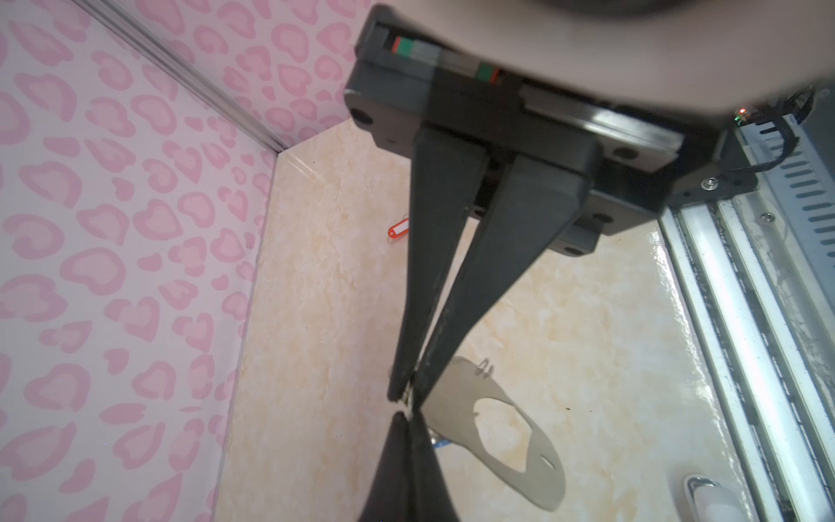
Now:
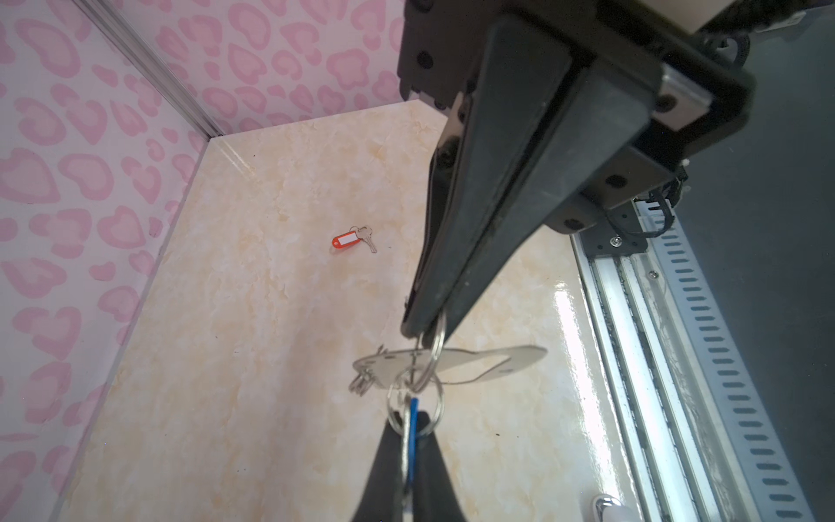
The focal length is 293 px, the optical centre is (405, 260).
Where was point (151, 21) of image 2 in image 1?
[216, 65]
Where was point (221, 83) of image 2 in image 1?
[277, 102]
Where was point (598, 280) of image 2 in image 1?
[686, 233]
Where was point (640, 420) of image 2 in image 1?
[749, 394]
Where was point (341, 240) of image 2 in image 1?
[396, 230]
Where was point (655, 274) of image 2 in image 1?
[770, 217]
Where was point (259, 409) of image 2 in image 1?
[346, 386]
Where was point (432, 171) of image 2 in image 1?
moved
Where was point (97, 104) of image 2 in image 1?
[192, 149]
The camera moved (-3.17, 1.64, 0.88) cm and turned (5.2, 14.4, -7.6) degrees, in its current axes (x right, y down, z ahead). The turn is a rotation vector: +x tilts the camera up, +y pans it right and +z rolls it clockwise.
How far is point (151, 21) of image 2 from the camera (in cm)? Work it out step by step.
Match in image 1: (216, 65)
Lens distortion: small, but non-square pixels can throw off triangulation
Depth by eye ≈ 52.9 cm
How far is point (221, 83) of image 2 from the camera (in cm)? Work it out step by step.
Match in image 1: (277, 102)
Lens distortion: small, but non-square pixels can throw off triangulation
Depth by eye ≈ 62.8 cm
